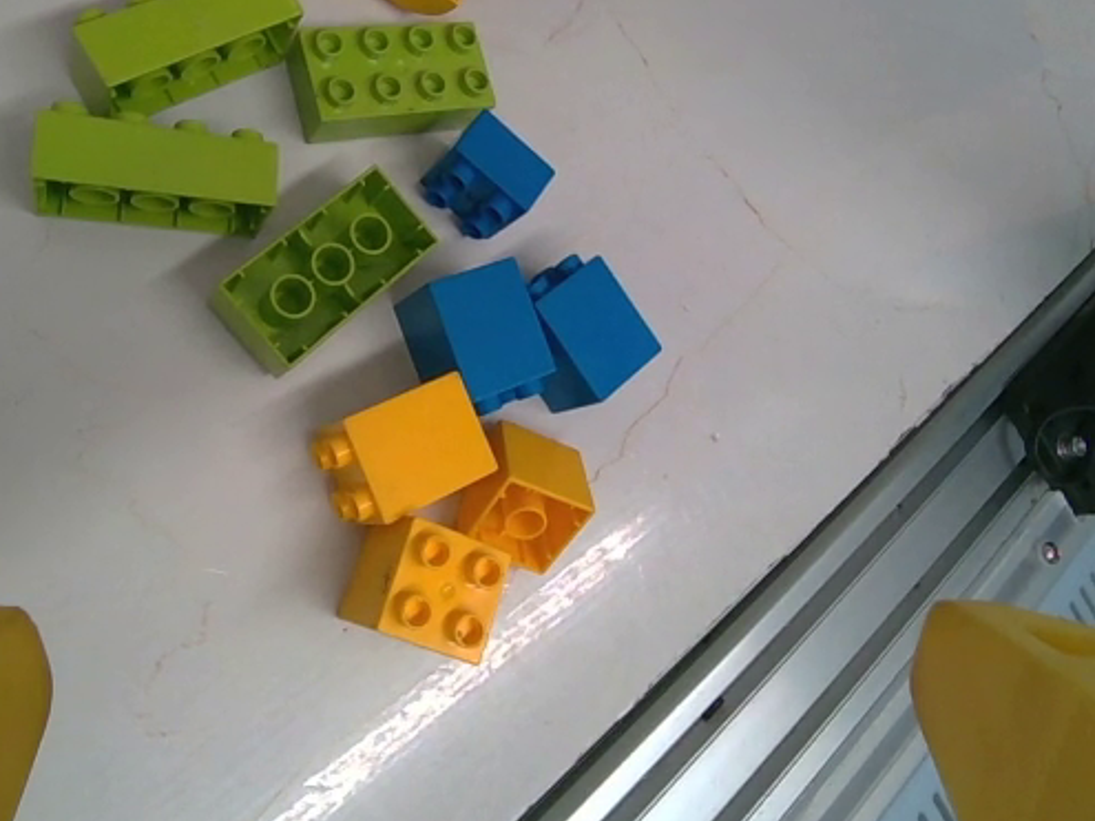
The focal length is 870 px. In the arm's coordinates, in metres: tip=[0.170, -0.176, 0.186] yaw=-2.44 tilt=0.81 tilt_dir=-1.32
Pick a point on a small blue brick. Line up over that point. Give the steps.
Small blue brick: pixel (489, 178)
Going straight down, the gripper lands at: (224, 597)
Gap right in the picture ≈ 0.070 m
Gap up in the picture ≈ 0.126 m
Picture right, in the arm's axes = (cos(yaw), sin(yaw)) = (cos(-2.44), sin(-2.44)) = (-0.764, -0.645)
Picture up, in the arm's axes = (-sin(yaw), cos(yaw)) = (0.645, -0.764)
Move = gap right × picture right + gap up × picture up = 0.070 × (-0.764, -0.645) + 0.126 × (0.645, -0.764) = (0.028, -0.141) m
Target = tip + move = (0.170, -0.176) + (0.028, -0.141) = (0.198, -0.317) m
Distance to move = √(0.028² + (-0.141)²) = 0.144 m
Lined up before the move (within 0.02 m)? 0.144 ≥ 0.02, so no
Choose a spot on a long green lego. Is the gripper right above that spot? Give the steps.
Long green lego: pixel (288, 299)
Going straight down, the gripper lands at: (224, 597)
Gap right in the picture ≈ 0.011 m
Gap up in the picture ≈ 0.085 m
Picture right, in the arm's axes = (cos(yaw), sin(yaw)) = (cos(-2.44), sin(-2.44)) = (-0.764, -0.645)
Picture up, in the arm's axes = (-sin(yaw), cos(yaw)) = (0.645, -0.764)
Move = gap right × picture right + gap up × picture up = 0.011 × (-0.764, -0.645) + 0.085 × (0.645, -0.764) = (0.046, -0.072) m
Target = tip + move = (0.170, -0.176) + (0.046, -0.072) = (0.216, -0.248) m
Distance to move = √(0.046² + (-0.072)²) = 0.085 m
Lined up (within 0.02 m)? 0.085 ≥ 0.02, so no
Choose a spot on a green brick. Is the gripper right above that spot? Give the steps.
Green brick: pixel (120, 171)
Going straight down, the gripper lands at: (224, 597)
Gap right in the picture ≈ -0.038 m
Gap up in the picture ≈ 0.110 m
Picture right, in the arm's axes = (cos(yaw), sin(yaw)) = (cos(-2.44), sin(-2.44)) = (-0.764, -0.645)
Picture up, in the arm's axes = (-sin(yaw), cos(yaw)) = (0.645, -0.764)
Move = gap right × picture right + gap up × picture up = -0.038 × (-0.764, -0.645) + 0.110 × (0.645, -0.764) = (0.100, -0.060) m
Target = tip + move = (0.170, -0.176) + (0.100, -0.060) = (0.270, -0.236) m
Distance to move = √(0.100² + (-0.060)²) = 0.117 m
Lined up (within 0.02 m)? 0.117 ≥ 0.02, so no
